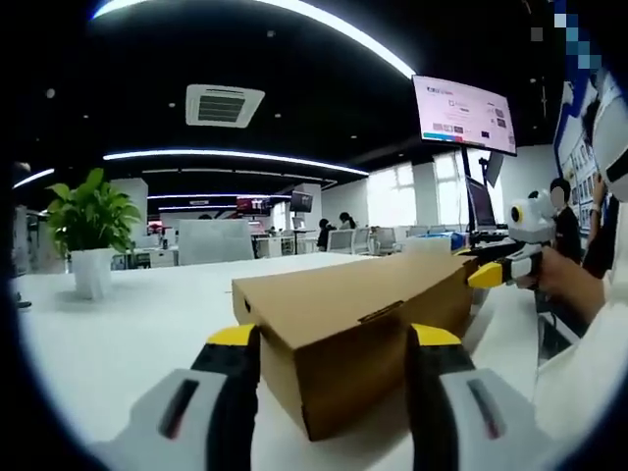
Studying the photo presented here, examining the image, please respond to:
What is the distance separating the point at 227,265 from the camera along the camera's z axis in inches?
34.36

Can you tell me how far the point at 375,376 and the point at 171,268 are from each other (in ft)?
3.355

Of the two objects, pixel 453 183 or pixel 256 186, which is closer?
pixel 453 183

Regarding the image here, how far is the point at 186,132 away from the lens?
2.426 m

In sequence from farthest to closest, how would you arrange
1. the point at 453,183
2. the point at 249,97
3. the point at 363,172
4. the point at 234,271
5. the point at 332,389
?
the point at 363,172 → the point at 453,183 → the point at 249,97 → the point at 234,271 → the point at 332,389

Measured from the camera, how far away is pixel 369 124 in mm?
3219

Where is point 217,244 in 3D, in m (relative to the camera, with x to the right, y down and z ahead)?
(-0.644, 0.038, 1.062)

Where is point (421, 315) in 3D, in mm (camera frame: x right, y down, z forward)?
(72, 60, 142)

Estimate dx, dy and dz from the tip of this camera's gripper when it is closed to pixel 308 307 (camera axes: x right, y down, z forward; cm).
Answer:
(-1.1, -0.5, 0.6)

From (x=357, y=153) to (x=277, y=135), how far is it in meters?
2.049

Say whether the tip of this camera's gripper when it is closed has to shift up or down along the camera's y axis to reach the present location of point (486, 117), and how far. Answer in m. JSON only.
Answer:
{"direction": "up", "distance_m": 0.662}

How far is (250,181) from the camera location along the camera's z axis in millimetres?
5638

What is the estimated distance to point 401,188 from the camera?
5.194 m

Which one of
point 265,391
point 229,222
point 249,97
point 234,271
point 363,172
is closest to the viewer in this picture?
point 265,391

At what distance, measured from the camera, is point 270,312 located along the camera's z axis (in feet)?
0.402

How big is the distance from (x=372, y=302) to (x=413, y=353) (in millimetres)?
53

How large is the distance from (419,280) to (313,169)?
5.578m

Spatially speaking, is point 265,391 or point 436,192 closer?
point 265,391

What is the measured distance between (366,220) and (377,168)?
154.9 cm

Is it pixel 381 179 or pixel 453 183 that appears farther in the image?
pixel 381 179

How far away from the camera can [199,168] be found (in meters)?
4.218

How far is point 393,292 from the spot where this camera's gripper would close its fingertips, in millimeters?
59

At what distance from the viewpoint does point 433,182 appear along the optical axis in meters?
4.519

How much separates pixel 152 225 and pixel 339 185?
230.07 inches

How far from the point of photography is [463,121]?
70.5cm

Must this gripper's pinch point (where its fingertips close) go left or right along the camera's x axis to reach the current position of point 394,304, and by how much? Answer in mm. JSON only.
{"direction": "right", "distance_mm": 46}

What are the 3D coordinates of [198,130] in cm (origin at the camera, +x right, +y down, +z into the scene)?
(-210.9, -173.1, 250.3)
